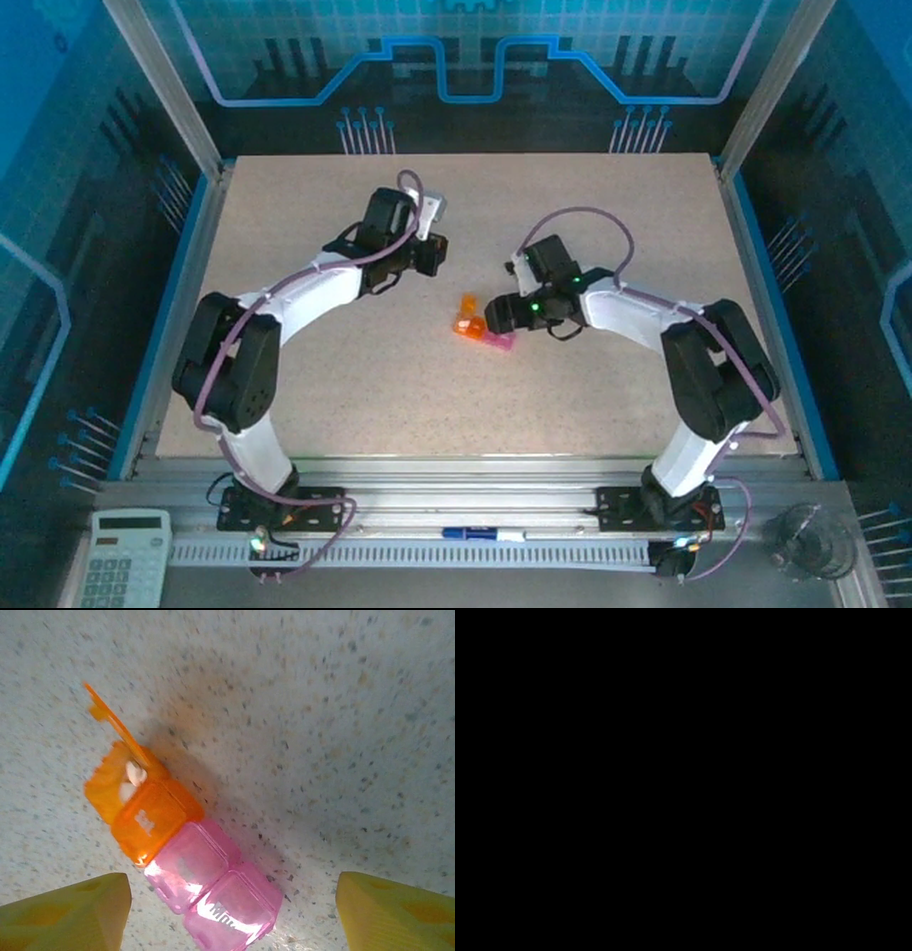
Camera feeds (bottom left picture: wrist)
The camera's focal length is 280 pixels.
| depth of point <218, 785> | 6 in. |
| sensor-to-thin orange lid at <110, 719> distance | 4 in. |
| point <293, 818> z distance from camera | 5 in. |
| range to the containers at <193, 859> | 5 in. |
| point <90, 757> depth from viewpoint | 7 in. |
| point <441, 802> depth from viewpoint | 4 in. |
